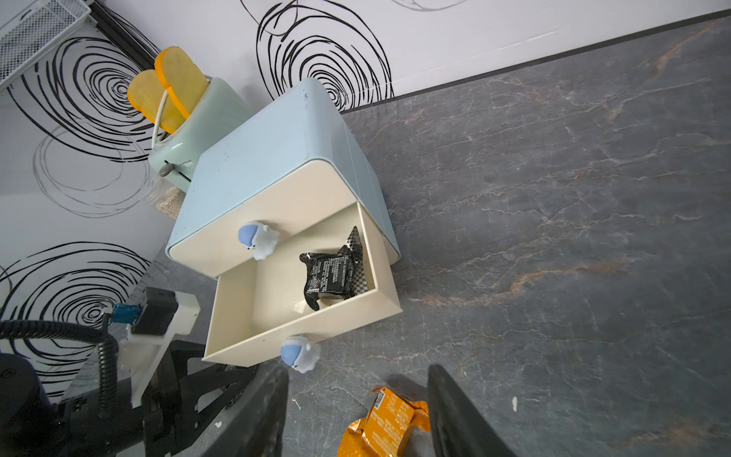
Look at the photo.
The lateral move that lines the hand up with the pulled-out bottom drawer at pixel (262, 311) is 10.4 centimeters left.
The lateral move that lines the hand up with the black cookie packet at pixel (331, 269) is 2.6 centimeters left.
The approach-axis offset between the TCP and the black cookie packet at pixel (331, 269) is 13.4 centimeters.
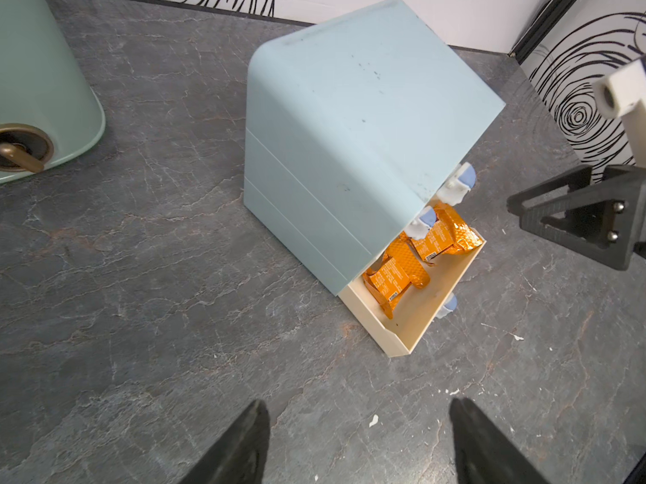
The lateral move that lines the hand up with the mint-green toaster at pixel (27, 113) is 22.9 centimeters left.
The approach-axis offset between the TCP and the mint-green toaster at pixel (27, 113) is 15.4 centimeters.
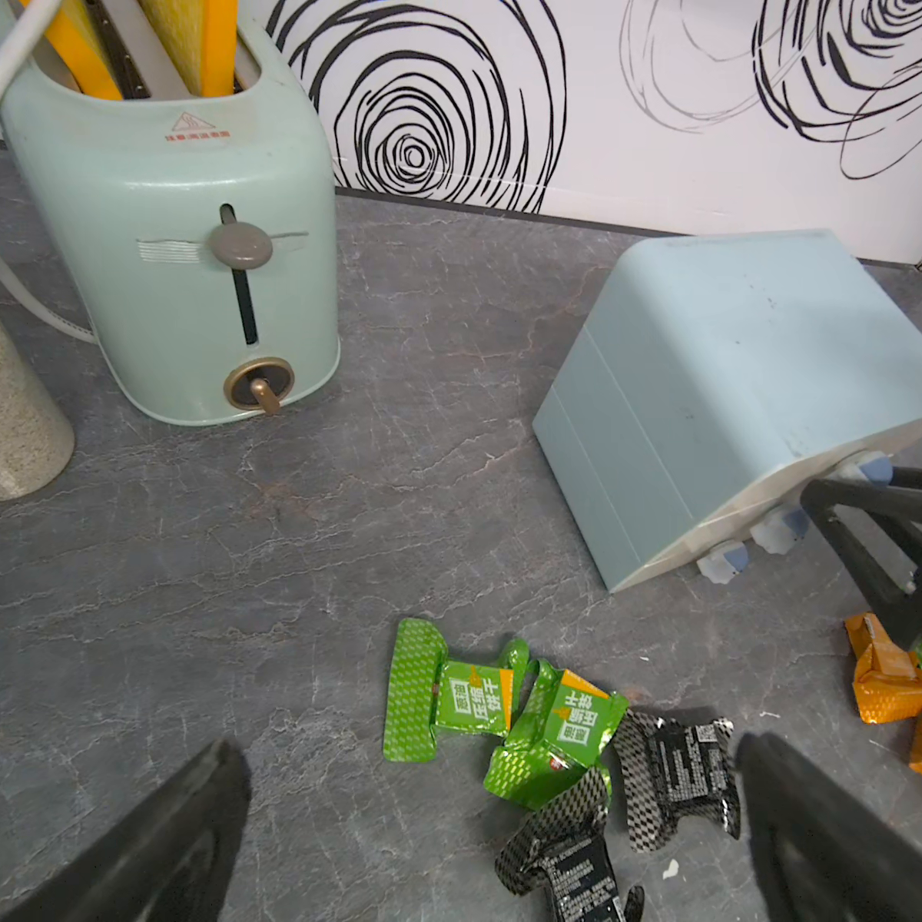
The lateral move that lines the hand up with the black checkered cookie packet at pixel (678, 782) is 10.4 centimeters right.
The approach-axis offset between the TCP and the green cookie packet at pixel (443, 693) is 13.3 centimeters.
